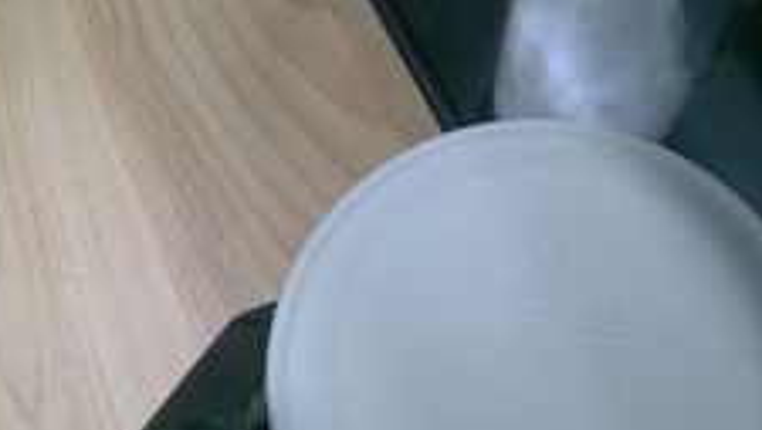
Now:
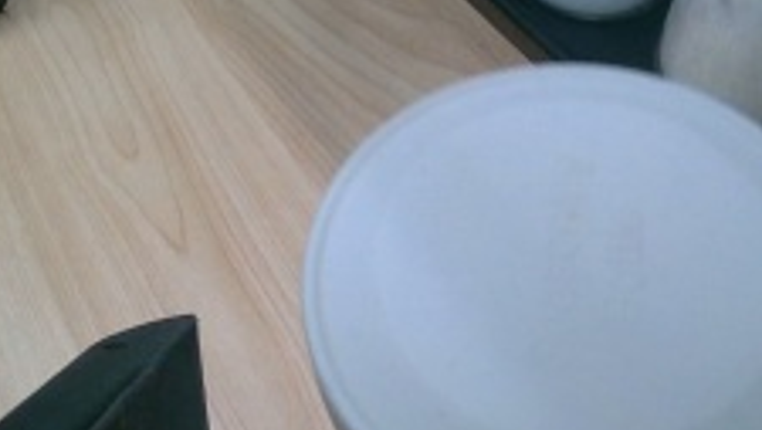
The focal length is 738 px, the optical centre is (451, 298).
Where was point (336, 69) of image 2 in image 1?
[254, 183]
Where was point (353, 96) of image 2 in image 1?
[267, 227]
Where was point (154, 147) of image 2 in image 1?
[19, 266]
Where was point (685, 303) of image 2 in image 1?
moved
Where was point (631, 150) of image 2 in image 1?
moved
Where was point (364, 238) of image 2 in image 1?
moved
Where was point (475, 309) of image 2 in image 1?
moved
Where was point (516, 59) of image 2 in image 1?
hidden
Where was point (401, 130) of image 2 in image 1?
moved
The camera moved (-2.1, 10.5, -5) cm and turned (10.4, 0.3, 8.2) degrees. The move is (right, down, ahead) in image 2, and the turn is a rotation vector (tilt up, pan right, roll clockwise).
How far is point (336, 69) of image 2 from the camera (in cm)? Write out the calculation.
In image 1: (254, 183)
Lens distortion: small
Without the rotation = (254, 183) rotated by (-10.4, -0.3, -8.2) degrees = (247, 347)
Disparity in y = 347 - 69 = 278 px
Pixels from centre = 347 - 298 = 49 px
Depth = (focal length × move down - pixels from centre × move ahead) / disparity = (738 × 10.5 - 49 × (-5)) / 278 = (7749 - (-245)) / 278 = 7994 / 278 = 28.8 cm
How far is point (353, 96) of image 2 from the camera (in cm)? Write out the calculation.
In image 1: (267, 227)
Lens distortion: small
Without the rotation = (267, 227) rotated by (-10.4, -0.3, -8.2) degrees = (264, 388)
Disparity in y = 388 - 96 = 292 px
Pixels from centre = 388 - 298 = 90 px
Depth = (focal length × move down - pixels from centre × move ahead) / disparity = (738 × 10.5 - 90 × (-5)) / 292 = (7749 - (-450)) / 292 = 8199 / 292 = 28.1 cm
